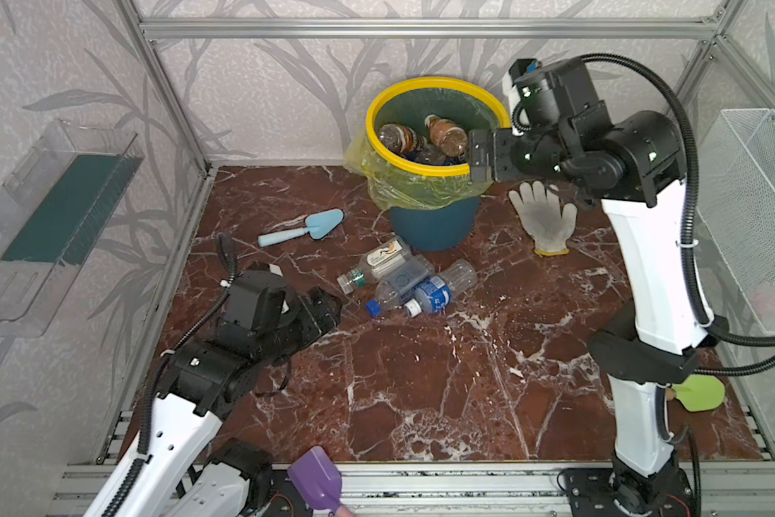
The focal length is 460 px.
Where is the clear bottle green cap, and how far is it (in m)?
(396, 249), 0.989 m
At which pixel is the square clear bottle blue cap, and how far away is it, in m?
(390, 291), 0.941 m
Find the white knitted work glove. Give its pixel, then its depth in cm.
(549, 223), 110.5 cm
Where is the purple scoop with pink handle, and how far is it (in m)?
(313, 474), 0.761 m
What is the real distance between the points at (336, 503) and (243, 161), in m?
0.874
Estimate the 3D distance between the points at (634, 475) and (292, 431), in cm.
54.7
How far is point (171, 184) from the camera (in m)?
1.146
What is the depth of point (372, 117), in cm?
90.7
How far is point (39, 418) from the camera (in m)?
0.730
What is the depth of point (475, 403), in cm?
84.8
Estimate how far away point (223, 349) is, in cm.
52.5
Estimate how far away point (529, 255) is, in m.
1.062
